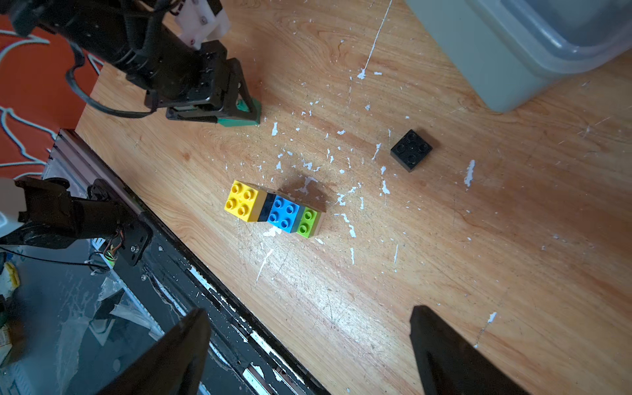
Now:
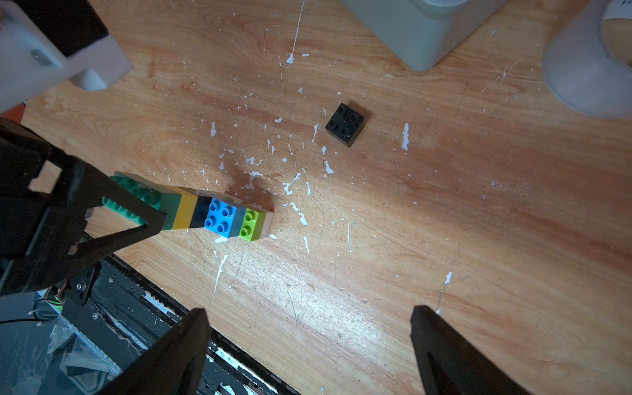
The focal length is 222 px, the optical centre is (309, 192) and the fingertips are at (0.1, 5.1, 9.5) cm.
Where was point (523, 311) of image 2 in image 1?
[565, 366]
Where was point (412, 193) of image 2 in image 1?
[468, 229]
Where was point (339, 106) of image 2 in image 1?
[408, 132]
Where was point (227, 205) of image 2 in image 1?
[291, 203]
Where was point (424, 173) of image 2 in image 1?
[484, 212]
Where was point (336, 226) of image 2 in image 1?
[385, 245]
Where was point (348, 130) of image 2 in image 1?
[414, 157]
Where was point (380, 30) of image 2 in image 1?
[463, 64]
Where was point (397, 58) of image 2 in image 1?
[473, 93]
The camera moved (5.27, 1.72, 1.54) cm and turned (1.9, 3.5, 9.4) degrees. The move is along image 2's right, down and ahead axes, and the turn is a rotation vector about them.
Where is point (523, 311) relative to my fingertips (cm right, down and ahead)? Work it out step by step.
In image 1: (565, 366)
Lens distortion: small
Without the rotation = (565, 366) rotated by (-1.9, -3.5, -9.4) degrees = (564, 324)
Parallax in x = 564 − 523 = 41 px
Pixels from centre = 564 − 309 = 255 px
Depth = (focal length × move right − pixels from centre × move ahead) / parallax = (222 × 5.27 − 255 × 1.54) / 41 = (1169.94 − 392.7) / 41 = 777.24 / 41 = 19.0 cm
Right of the camera ≈ 18.4 cm
Down from the camera ≈ 9.5 cm
From the fingertips = (right, down, depth) − fingertips = (18.4, 9.5, 19.0) − (0.1, 5.1, 9.5) = (18.3, 4.4, 9.5) cm
Would closing now pinch that exact spot? no
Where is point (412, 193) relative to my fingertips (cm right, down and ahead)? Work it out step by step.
In image 1: (468, 229)
Lens distortion: small
Without the rotation = (468, 229) rotated by (-1.9, -3.5, -9.4) degrees = (453, 210)
Parallax in x = 453 − 412 = 41 px
Pixels from centre = 453 − 309 = 144 px
Depth = (focal length × move right − pixels from centre × move ahead) / parallax = (222 × 5.27 − 144 × 1.54) / 41 = (1169.94 − 221.76) / 41 = 948.18 / 41 = 23.1 cm
Right of the camera = (x − centre x) × depth / focal length = (412 − 309) × 23.1 / 222 = 10.7 cm
Down from the camera = (y − centre y) × depth / focal length = (193 − 192) × 23.1 / 222 = 0.1 cm
From the fingertips = (right, down, depth) − fingertips = (10.7, 0.1, 23.1) − (0.1, 5.1, 9.5) = (10.6, -5.0, 13.6) cm
Would closing now pinch that exact spot? no
